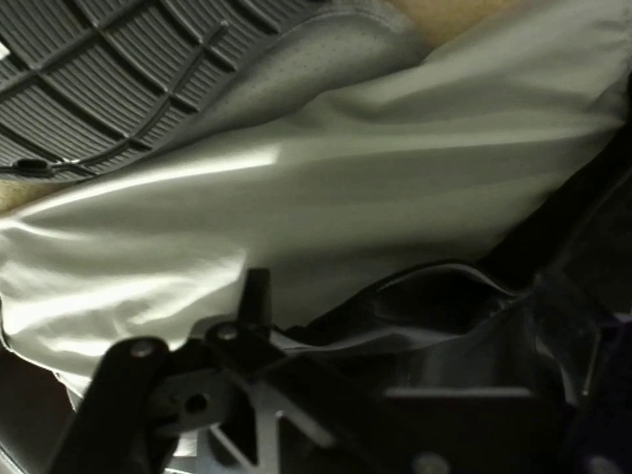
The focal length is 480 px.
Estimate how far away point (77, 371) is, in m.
0.28
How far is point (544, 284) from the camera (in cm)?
15.3
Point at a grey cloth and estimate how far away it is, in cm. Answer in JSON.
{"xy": [384, 182], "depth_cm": 24.1}
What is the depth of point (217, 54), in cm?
19.6
